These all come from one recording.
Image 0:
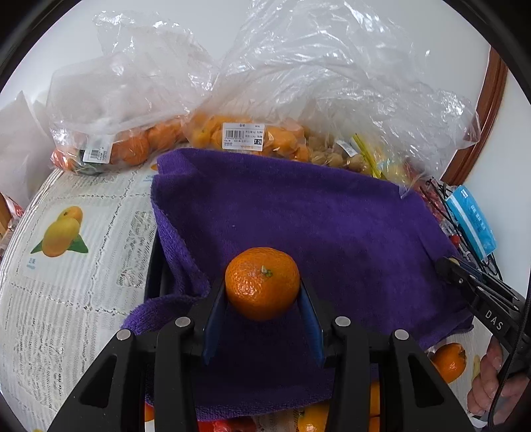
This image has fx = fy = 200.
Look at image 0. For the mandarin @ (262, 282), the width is 4.1 cm.
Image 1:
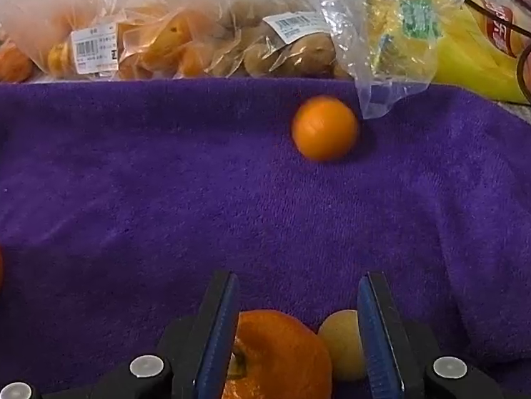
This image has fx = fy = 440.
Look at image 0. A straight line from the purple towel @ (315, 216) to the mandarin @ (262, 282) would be 13.2 cm long.
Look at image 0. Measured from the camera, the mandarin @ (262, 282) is 9.5 cm away.
